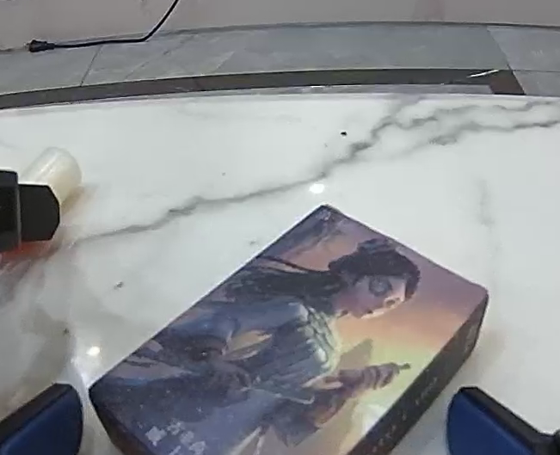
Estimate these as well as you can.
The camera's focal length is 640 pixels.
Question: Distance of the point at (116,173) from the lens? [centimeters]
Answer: Roughly 24.6 centimeters from the viewpoint.

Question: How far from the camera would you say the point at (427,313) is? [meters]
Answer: I'd estimate 0.155 meters.

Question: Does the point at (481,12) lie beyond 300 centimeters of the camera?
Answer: no

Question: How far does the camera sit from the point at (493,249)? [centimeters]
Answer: Roughly 20.5 centimeters.

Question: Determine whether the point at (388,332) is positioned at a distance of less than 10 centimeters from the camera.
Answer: no

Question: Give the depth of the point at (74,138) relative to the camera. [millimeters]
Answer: Estimated at 267 millimeters.

